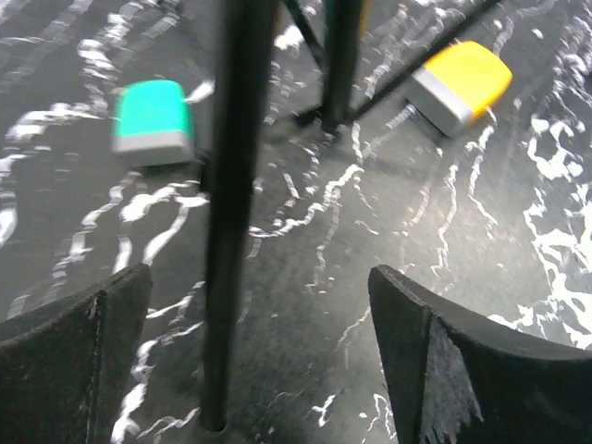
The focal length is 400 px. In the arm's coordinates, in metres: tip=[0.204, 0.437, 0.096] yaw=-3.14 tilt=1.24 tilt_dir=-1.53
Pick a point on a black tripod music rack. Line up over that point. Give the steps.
Black tripod music rack: pixel (233, 184)
Going straight down, the gripper lands at: (258, 273)
Gap right in the image ≈ 0.002 m
Gap up in the image ≈ 0.006 m
Image right, in the arm's axes = (cos(yaw), sin(yaw)) = (cos(-3.14), sin(-3.14)) = (-1.000, -0.002)
Image up, in the arm's axes = (-sin(yaw), cos(yaw)) = (0.002, -1.000)
Move = gap right × image right + gap up × image up = 0.002 × (-1.000, -0.002) + 0.006 × (0.002, -1.000) = (-0.002, -0.006) m
Goal = tip + move = (0.204, 0.437) + (-0.002, -0.006) = (0.202, 0.431) m
Length of the move = √((-0.002)² + (-0.006)²) = 0.006 m
Lined up before moving (within 0.02 m)? 0.006 < 0.02, so yes
